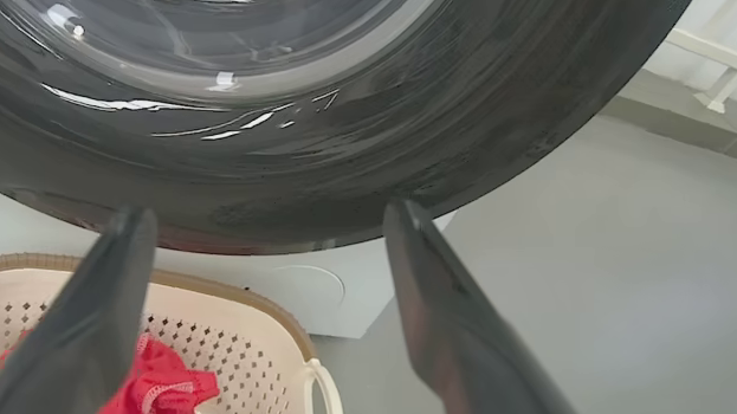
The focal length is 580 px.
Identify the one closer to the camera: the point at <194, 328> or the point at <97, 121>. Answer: the point at <97, 121>
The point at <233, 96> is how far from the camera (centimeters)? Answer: 41.7 cm
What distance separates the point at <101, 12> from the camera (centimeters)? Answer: 37.1 cm
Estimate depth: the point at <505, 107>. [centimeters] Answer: 40.2 cm
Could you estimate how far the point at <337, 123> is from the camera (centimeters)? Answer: 42.4 cm
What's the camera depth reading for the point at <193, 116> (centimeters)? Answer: 40.8 cm
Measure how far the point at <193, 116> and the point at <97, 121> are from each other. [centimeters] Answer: 6.8 cm
